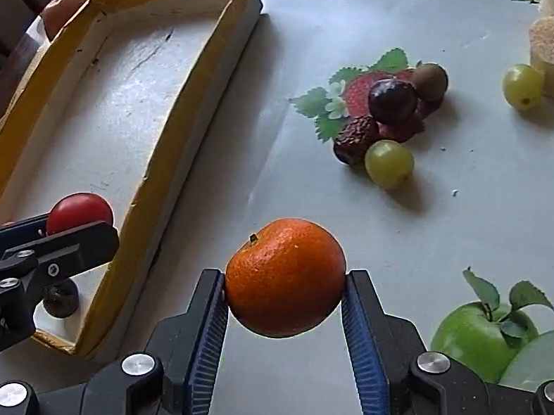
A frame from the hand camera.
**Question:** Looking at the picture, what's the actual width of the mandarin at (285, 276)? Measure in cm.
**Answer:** 3.5 cm

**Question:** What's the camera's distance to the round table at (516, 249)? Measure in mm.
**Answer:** 180 mm

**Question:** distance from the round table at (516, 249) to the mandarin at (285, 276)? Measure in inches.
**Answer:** 5.1 in

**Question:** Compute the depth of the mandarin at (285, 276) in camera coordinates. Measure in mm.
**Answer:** 110 mm

